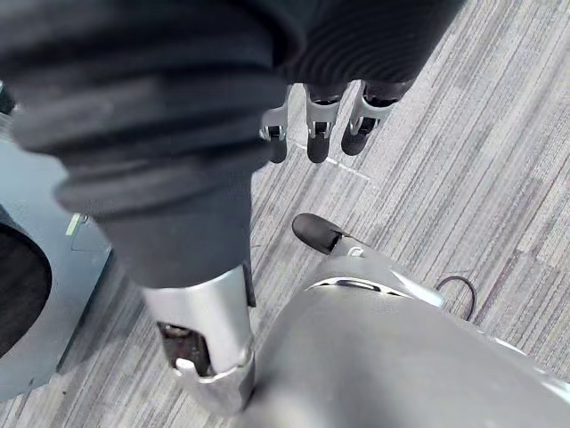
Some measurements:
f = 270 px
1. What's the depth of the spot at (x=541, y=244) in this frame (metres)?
I'd estimate 0.518 metres.
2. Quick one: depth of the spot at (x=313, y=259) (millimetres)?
About 593 millimetres from the camera.
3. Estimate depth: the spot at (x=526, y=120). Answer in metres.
0.538 metres from the camera.
